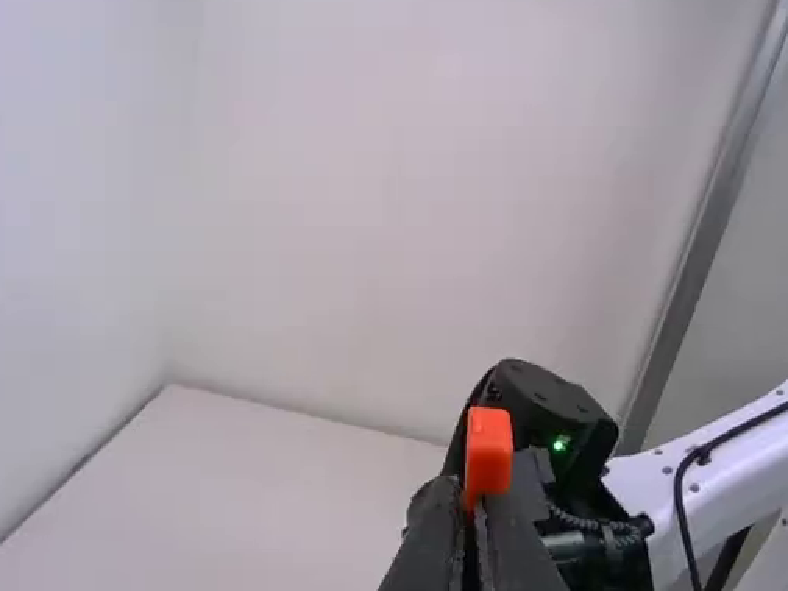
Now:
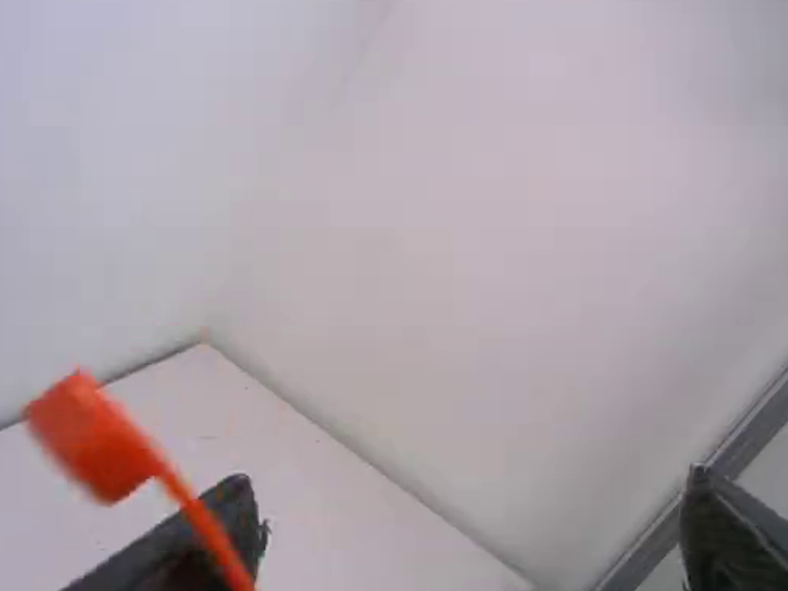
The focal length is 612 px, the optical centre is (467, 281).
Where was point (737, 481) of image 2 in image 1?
[694, 314]
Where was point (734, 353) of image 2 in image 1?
[653, 202]
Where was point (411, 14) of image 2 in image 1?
out of view
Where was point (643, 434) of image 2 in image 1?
[601, 305]
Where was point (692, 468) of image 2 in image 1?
[653, 319]
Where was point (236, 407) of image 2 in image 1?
[226, 429]
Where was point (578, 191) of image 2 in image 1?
[458, 107]
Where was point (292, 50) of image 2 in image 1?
[125, 76]
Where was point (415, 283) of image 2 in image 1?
[344, 251]
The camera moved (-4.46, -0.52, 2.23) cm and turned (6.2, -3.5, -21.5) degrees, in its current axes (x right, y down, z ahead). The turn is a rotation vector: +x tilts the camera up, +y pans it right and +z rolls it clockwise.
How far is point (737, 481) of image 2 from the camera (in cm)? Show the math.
Same point in image 1: (694, 314)
Lens distortion: small
Without the rotation = (694, 314) rotated by (-6.2, 3.5, 21.5) degrees = (700, 473)
Parallax in x = 700 - 737 = -37 px
Pixels from centre = 700 - 467 = 233 px
Depth = (focal length * move right - pixels from centre * move ahead) / parallax = (612 * (-4.46) - 233 * 2.23) / (-37) = (-2729.52 - 519.59) / (-37) = -3249.11 / (-37) = 87.8 cm
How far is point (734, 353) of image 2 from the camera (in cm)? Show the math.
Same point in image 1: (653, 202)
Lens distortion: small
Without the rotation = (653, 202) rotated by (-6.2, 3.5, 21.5) degrees = (698, 348)
Parallax in x = 698 - 734 = -36 px
Pixels from centre = 698 - 467 = 231 px
Depth = (focal length * move right - pixels from centre * move ahead) / parallax = (612 * (-4.46) - 231 * 2.23) / (-36) = (-2729.52 - 515.13) / (-36) = -3244.65 / (-36) = 90.1 cm
